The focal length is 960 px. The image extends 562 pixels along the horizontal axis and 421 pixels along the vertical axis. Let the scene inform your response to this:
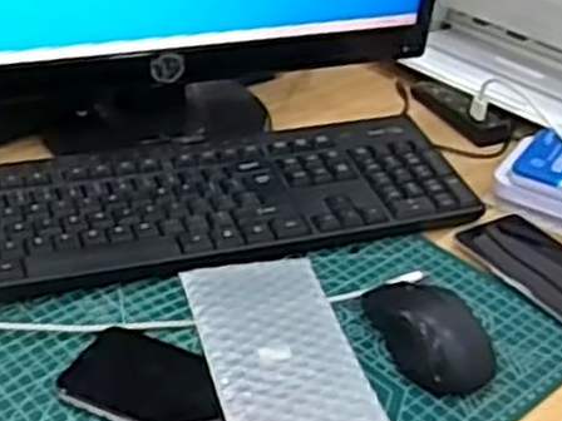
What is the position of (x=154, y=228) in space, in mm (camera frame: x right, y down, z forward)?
(-90, 13, 687)

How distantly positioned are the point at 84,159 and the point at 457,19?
1.683 feet

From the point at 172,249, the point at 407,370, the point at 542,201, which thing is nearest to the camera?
the point at 407,370

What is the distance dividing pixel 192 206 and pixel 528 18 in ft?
1.478

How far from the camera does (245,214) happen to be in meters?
0.713

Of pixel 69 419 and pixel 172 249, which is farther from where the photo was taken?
pixel 172 249

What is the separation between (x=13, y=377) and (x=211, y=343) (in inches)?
4.78

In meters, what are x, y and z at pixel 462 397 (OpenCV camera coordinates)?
(0.112, 0.115, 0.594)

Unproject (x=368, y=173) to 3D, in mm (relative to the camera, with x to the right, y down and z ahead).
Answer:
(70, -30, 770)

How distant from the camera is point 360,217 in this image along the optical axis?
2.355ft

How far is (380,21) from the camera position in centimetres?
87.2

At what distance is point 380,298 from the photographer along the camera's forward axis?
644mm

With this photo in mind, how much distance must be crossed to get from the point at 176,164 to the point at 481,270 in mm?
247

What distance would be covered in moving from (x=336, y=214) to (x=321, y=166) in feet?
0.209

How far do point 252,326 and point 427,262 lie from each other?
0.167 metres

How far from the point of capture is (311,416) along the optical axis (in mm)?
551

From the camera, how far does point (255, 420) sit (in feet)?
1.793

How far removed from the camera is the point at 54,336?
0.614 metres

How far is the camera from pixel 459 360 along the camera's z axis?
0.599 metres

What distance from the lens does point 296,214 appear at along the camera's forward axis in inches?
28.29

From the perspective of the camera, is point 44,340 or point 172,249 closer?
point 44,340

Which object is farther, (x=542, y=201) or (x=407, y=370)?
(x=542, y=201)

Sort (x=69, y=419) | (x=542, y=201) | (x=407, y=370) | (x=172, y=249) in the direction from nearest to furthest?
(x=69, y=419), (x=407, y=370), (x=172, y=249), (x=542, y=201)
